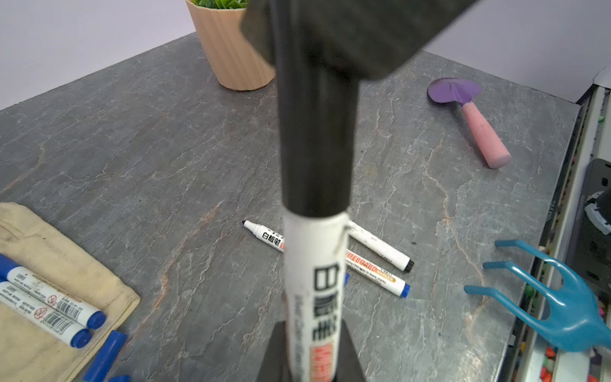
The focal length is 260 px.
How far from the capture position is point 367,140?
37.2 cm

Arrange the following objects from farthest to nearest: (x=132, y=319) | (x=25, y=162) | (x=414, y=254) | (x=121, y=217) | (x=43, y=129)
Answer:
(x=43, y=129)
(x=25, y=162)
(x=121, y=217)
(x=414, y=254)
(x=132, y=319)

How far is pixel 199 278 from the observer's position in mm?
255

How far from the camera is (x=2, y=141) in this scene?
0.368m

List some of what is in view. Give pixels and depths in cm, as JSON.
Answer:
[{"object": "table", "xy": [170, 142], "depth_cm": 36.8}]

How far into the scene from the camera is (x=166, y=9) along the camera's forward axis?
53.0cm

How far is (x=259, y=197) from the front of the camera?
12.34 inches

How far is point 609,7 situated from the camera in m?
0.401

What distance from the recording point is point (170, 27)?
54.8 cm

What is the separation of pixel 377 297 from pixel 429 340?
5.1 cm

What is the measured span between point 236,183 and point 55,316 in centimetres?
19.6

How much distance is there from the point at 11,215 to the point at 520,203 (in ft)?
1.906

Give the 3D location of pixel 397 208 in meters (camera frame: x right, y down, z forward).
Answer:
(0.107, 0.019, 0.304)

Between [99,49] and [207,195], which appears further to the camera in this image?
[99,49]

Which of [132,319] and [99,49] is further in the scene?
[99,49]

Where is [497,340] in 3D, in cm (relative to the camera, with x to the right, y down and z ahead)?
(16.6, 12.0, 22.6)

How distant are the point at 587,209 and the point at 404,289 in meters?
0.239

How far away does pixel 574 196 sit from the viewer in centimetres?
31.5
